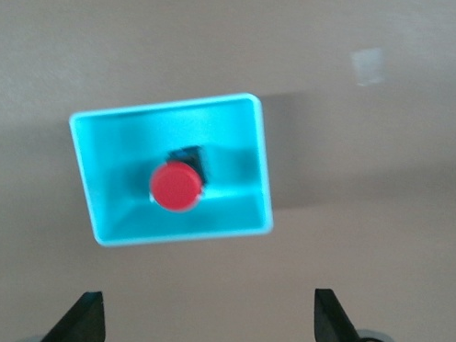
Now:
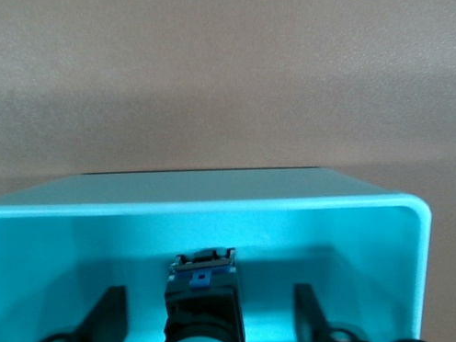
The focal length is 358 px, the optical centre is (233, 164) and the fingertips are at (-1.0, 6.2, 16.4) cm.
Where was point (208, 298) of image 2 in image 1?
[184, 158]
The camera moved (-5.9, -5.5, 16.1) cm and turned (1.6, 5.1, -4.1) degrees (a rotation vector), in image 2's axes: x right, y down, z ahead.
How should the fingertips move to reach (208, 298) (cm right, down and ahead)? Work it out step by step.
Same point in image 1: (184, 158)
Lens distortion: small
Corrected for the turn = (184, 158) rotated by (-1.6, -5.1, 4.1) degrees = (151, 163)
Parallax in y = 163 - 298 = -135 px
Pixels from centre = 163 - 164 = -1 px
Depth = (focal length * move down - pixels from centre * move ahead) / parallax = (358 * (-5.5) - (-1) * 16.1) / (-135) = (-1969 - (-16.1)) / (-135) = -1952.9 / (-135) = 14.5 cm
Right of the camera = (x - centre x) * depth / focal length = (208 - 233) * 14.5 / 358 = -1.0 cm
Down from the camera = (y - centre y) * depth / focal length = (298 - 164) * 14.5 / 358 = 5.4 cm
Offset = (right, down, depth) - fingertips = (-1.0, 5.4, 14.5) - (-1.0, 6.2, 16.4) = (0.0, -0.8, -1.9) cm
Between the fingers? yes
